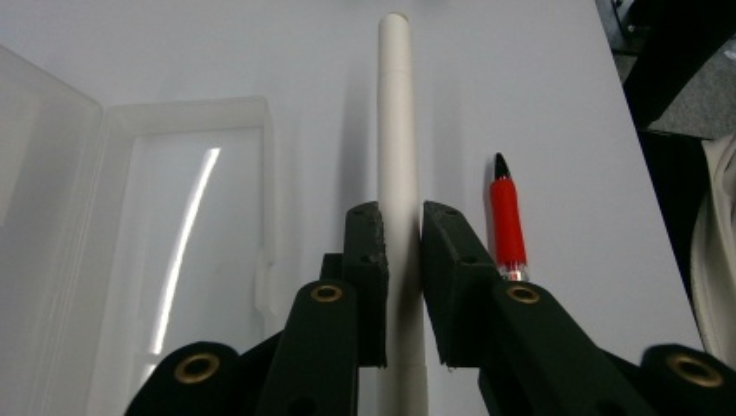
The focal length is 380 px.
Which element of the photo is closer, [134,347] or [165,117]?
[134,347]

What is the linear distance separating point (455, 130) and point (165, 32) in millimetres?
175

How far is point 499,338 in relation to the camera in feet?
0.214

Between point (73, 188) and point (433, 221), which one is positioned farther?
point (73, 188)

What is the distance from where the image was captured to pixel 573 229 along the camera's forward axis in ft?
0.559

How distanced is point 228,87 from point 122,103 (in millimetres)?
54

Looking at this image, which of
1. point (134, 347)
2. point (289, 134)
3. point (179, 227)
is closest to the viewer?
point (134, 347)

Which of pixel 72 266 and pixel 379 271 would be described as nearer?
pixel 379 271

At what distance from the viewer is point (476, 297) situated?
7.2 cm

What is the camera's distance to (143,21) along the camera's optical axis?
21.9 centimetres

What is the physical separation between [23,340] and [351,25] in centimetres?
21.3

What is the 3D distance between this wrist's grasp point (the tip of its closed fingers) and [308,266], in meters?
0.061

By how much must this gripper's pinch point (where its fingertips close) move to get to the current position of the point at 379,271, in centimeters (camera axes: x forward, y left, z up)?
(-4.1, 0.7, -0.5)

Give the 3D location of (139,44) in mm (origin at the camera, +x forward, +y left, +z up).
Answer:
(211, 129, 93)

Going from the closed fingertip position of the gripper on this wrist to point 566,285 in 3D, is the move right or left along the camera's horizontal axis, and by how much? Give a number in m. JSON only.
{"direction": "right", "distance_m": 0.075}

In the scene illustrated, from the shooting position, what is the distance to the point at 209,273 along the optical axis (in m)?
0.158

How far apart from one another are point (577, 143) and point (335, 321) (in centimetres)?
17.7

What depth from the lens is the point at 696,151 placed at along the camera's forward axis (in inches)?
11.62

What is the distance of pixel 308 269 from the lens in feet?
0.525

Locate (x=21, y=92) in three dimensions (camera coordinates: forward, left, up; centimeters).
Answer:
(14.1, 13.0, 4.4)

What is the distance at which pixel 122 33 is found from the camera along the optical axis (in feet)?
0.704

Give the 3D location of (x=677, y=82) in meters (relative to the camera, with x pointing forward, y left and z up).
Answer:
(0.422, -0.350, 0.143)

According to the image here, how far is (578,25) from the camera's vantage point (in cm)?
22.5

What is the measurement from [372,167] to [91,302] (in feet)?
0.431

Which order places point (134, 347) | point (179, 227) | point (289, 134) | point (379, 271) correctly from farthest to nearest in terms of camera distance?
point (289, 134)
point (179, 227)
point (134, 347)
point (379, 271)

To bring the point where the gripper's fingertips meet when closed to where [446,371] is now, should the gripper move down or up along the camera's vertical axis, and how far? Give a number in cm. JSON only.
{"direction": "down", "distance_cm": 5.6}

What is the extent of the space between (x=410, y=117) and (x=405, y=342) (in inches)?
2.52
